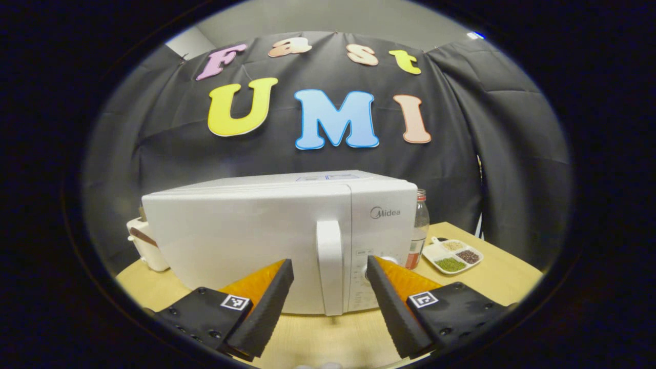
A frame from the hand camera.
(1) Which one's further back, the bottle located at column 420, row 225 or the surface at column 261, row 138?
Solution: The surface at column 261, row 138
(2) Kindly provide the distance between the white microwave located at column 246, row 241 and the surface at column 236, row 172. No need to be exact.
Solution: ~52 cm
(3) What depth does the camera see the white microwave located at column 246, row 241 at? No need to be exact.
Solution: ~17 cm
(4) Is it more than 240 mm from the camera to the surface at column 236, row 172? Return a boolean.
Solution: True
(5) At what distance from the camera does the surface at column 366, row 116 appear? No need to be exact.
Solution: ~67 cm
